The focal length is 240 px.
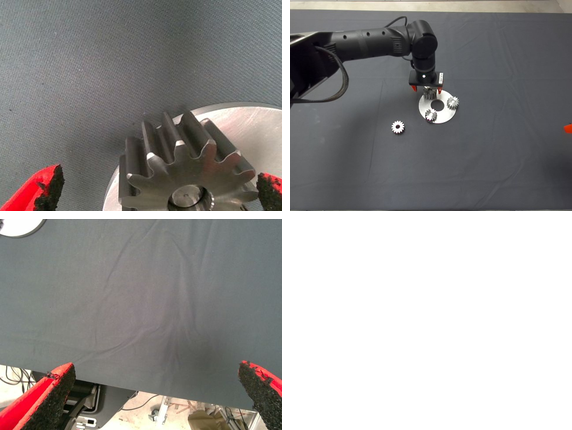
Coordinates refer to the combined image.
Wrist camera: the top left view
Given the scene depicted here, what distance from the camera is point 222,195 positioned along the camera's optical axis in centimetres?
8.2

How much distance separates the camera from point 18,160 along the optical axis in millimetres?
118

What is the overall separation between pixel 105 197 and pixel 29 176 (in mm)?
41

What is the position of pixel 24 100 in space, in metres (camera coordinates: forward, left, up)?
(0.109, 0.053, 0.002)

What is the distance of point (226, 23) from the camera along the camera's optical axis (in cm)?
10.8

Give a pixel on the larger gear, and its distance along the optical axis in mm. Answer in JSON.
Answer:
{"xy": [183, 195], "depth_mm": 88}

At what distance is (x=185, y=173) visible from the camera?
0.252ft

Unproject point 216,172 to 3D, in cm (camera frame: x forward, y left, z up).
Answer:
(7.8, -2.5, -2.2)

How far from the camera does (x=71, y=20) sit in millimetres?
101

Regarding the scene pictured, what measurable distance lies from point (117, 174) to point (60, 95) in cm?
4.7

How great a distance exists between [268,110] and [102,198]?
96 mm

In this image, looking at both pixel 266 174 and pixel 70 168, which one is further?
pixel 70 168

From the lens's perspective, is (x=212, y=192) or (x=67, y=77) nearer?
(x=212, y=192)

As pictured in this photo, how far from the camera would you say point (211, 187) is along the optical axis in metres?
0.08

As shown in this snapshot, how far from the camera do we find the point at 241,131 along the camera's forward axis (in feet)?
0.38

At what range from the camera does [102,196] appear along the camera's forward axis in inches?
5.06

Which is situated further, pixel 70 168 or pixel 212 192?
pixel 70 168

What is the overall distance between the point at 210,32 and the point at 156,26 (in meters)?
0.02
